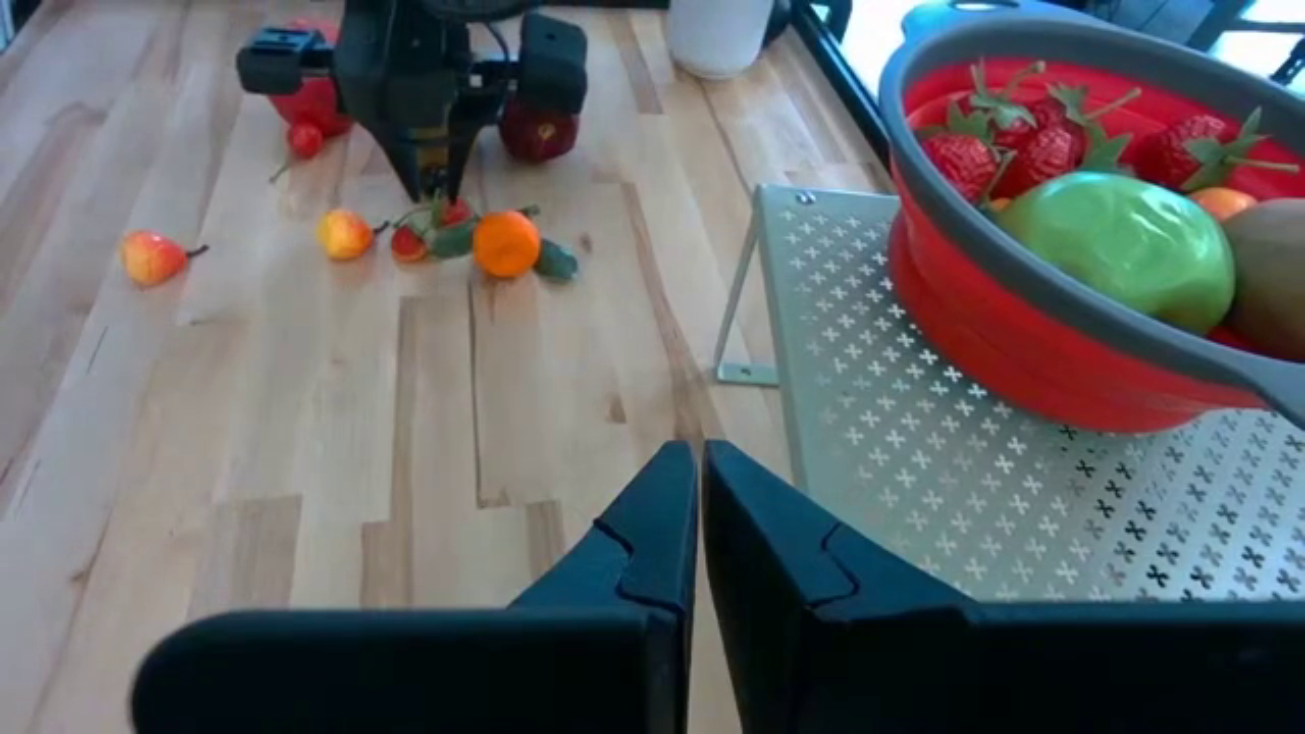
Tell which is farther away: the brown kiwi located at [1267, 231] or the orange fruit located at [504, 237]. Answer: the orange fruit
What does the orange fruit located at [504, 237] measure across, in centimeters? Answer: 4.3 cm
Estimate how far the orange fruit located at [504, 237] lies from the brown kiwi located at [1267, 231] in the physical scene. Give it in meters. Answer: 0.364 m
